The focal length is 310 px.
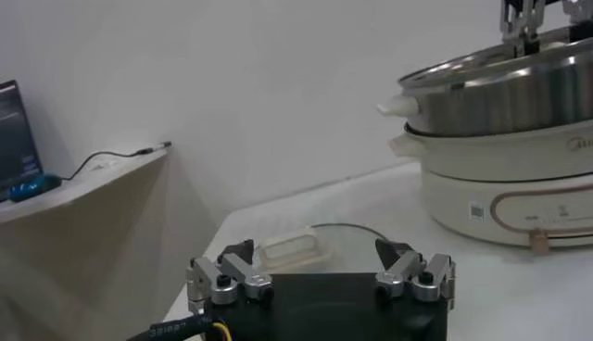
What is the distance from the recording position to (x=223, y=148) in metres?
0.763

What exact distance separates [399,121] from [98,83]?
2.411 ft

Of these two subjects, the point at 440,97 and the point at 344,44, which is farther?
the point at 344,44

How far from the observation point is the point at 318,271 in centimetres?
43.8

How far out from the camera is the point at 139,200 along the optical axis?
0.806 m

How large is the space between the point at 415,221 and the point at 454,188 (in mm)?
122

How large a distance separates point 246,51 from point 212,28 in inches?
3.60

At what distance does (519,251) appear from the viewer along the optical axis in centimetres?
35.7

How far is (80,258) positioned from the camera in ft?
2.805

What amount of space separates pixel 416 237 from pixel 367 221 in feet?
0.343

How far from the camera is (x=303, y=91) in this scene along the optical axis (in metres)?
0.719

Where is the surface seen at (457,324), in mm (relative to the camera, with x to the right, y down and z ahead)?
(154, 148, 294)

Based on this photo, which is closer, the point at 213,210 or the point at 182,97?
the point at 182,97

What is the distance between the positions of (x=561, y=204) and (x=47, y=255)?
1.146 metres

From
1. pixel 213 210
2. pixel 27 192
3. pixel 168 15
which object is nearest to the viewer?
pixel 27 192

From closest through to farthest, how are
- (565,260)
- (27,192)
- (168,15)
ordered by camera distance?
(565,260) < (27,192) < (168,15)

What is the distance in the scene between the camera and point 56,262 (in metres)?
0.861

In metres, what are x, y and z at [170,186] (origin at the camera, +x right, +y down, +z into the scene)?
(-0.336, 0.035, 0.793)

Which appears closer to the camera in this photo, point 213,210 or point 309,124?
point 309,124

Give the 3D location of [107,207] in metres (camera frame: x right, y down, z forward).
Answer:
(-0.517, 0.091, 0.812)

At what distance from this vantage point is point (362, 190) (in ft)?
2.222

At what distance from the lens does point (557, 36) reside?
44.9cm

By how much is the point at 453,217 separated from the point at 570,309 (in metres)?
0.148
